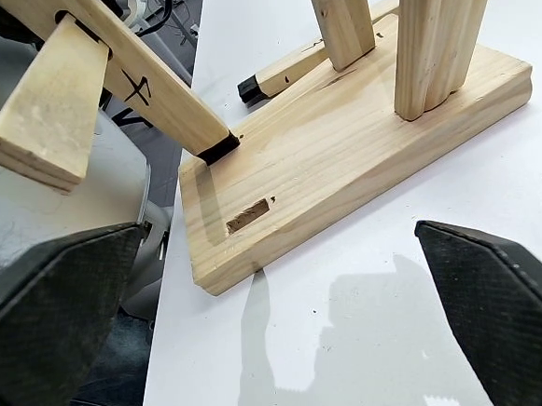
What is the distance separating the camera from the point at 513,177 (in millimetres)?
153

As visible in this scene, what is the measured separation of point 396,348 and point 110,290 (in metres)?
0.130

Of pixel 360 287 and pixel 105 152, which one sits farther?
pixel 105 152

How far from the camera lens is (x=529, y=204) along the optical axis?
14.3cm

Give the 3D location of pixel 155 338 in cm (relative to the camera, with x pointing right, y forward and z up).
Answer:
(-8.9, 21.5, -10.5)

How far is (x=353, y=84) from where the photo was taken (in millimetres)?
223

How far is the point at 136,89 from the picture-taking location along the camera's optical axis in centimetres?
19.2

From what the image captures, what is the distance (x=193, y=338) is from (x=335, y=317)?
4.10 inches

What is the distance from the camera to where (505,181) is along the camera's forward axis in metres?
0.154

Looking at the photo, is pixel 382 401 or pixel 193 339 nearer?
pixel 382 401

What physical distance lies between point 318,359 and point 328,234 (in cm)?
7.5

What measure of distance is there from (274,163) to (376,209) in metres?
0.079

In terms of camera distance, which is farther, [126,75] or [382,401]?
[126,75]

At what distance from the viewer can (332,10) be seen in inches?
8.21

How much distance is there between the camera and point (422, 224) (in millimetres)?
97

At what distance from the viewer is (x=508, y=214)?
0.145m

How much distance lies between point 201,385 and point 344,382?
93 mm

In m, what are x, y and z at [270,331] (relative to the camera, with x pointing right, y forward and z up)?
(0.000, 0.172, -0.080)

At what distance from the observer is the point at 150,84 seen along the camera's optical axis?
0.628ft

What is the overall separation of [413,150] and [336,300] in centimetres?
10.0

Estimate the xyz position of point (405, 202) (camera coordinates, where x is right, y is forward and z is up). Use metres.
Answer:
(0.082, 0.174, 0.000)
